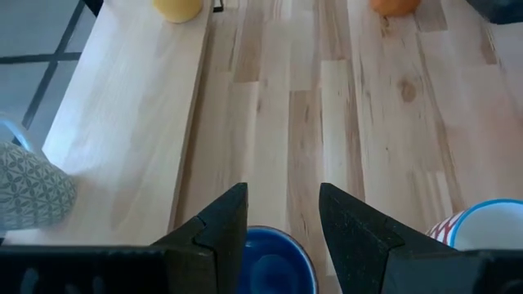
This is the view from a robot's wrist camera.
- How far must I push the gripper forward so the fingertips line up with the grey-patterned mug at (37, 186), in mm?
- Moving straight along its axis, the tool tip reaches the level of the grey-patterned mug at (37, 186) after 126 millimeters.
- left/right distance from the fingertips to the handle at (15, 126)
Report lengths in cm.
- For the fingers to line up with the handle at (15, 126), the hand should shift 27.3 centimeters left.
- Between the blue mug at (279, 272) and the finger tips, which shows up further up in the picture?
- The finger tips are further up in the picture.
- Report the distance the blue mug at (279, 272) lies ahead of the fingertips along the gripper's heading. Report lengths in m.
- For the fingertips to be even with the blue mug at (279, 272), the arm must advance 0.111 meters.
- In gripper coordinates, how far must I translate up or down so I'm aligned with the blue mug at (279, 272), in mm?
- In the tool frame, the vertical correction needed to align with the blue mug at (279, 272) is 152 millimeters down.
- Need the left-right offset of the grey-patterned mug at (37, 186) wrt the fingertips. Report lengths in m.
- The side offset from the fingertips to the grey-patterned mug at (37, 186) works out to 0.227 meters left.
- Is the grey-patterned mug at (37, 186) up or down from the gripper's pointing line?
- In the end effector's frame, the vertical direction toward the grey-patterned mug at (37, 186) is down.
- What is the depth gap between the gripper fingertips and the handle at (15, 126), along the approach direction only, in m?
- Along where the gripper points, the separation between its tips and the handle at (15, 126) is 0.170 meters.
